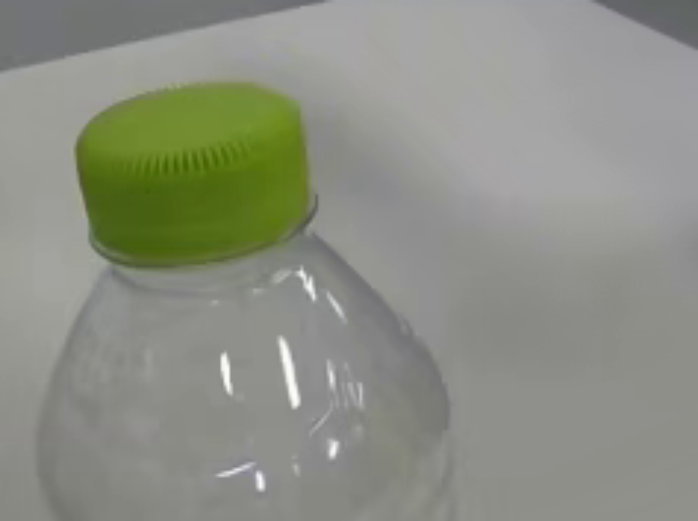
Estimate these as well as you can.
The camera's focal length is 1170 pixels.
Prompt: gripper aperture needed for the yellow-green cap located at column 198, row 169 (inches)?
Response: About 1.1 inches.

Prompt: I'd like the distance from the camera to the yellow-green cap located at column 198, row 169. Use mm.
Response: About 144 millimeters from the camera.

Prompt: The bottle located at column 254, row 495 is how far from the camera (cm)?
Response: I'd say 15.5 centimeters.

